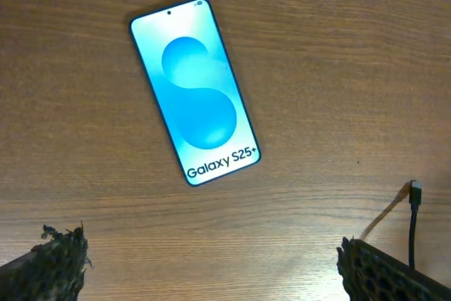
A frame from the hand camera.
To grasp the phone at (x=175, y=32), the jaws have to slide left.
Along the tool axis, the phone sits beyond the tool tip by 19.6 centimetres.
